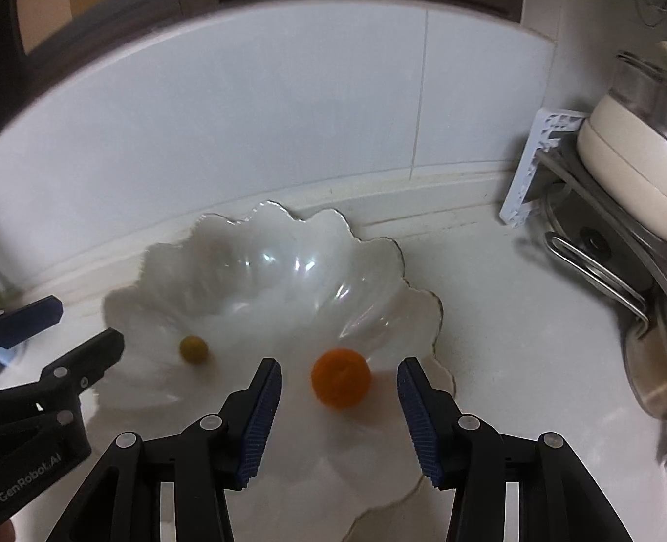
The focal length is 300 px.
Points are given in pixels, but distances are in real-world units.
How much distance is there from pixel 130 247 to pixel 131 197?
0.219 feet

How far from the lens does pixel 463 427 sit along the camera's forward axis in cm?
6.8

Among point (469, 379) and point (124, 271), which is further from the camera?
point (124, 271)

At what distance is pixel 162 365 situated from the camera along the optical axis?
234 millimetres

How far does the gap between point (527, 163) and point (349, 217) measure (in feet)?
0.693

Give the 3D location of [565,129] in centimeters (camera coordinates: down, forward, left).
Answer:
(-15.9, 22.9, -25.2)

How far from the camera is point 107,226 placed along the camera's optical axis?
10.43 inches

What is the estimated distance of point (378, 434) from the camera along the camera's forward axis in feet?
0.604

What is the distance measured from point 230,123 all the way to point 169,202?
10.6cm

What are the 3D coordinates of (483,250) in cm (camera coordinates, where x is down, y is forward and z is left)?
(-2.6, 32.5, -17.6)

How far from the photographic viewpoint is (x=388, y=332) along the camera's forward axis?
22.6 centimetres

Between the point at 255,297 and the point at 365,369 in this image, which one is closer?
the point at 365,369

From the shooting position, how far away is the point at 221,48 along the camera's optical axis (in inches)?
7.02

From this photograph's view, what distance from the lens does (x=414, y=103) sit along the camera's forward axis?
26.1 cm

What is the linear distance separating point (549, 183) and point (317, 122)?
0.296m

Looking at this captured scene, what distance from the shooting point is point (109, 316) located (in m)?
0.210

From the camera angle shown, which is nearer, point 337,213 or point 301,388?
point 301,388
